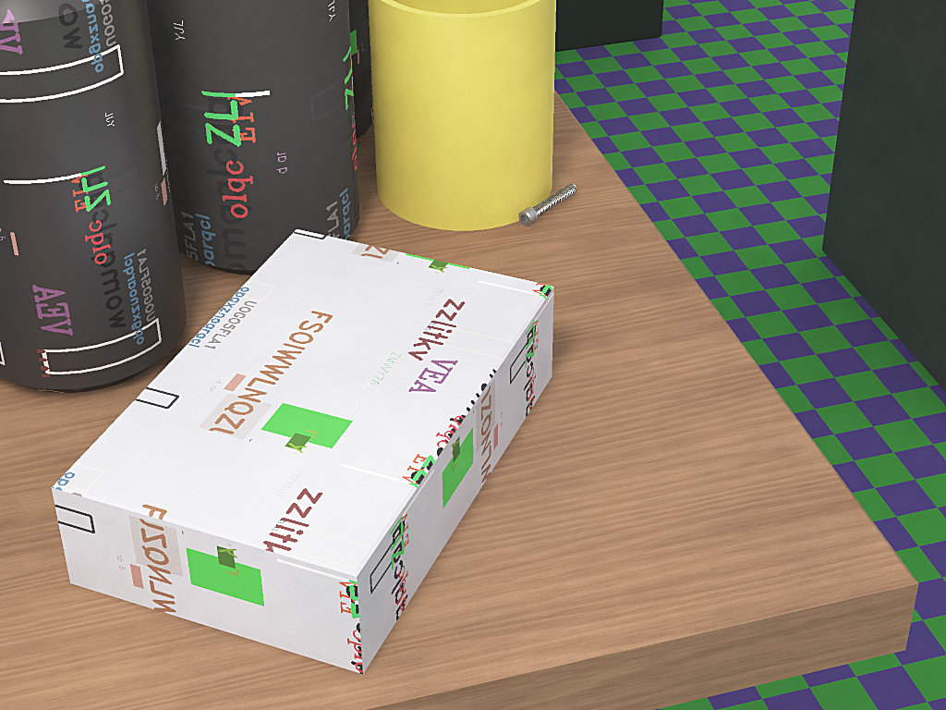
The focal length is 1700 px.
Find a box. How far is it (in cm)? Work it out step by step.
Pixel: (310, 446)
Edges: (181, 351), (455, 526)
Size in pixels = sqrt((455 - 181)^2 + (526 - 351)^2) = 325 px
Actual size ≈ 9.5 cm
Depth = focal length * actual size / size in pixels = 1700 * 9.5 / 325 = 49.7 cm
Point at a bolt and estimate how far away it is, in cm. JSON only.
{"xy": [545, 205], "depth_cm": 62.4}
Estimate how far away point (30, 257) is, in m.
0.504
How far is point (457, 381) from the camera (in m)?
0.484
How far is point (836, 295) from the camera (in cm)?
224.7
